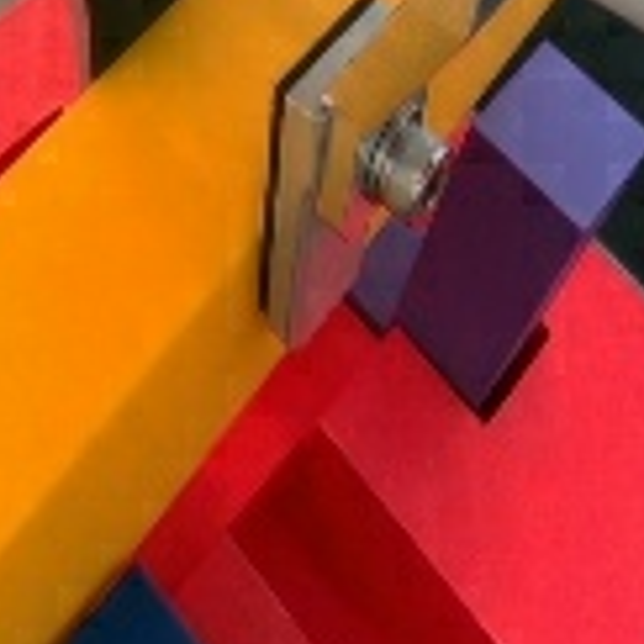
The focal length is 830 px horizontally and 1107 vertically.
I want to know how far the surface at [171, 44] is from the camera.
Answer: 14.0 cm
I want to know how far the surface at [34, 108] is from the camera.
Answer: 23.2 cm
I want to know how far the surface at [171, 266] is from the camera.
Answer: 12.1 cm
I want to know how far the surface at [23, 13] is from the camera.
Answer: 24.4 cm
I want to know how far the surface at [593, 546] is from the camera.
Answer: 22.2 cm
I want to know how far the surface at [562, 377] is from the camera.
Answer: 24.1 cm
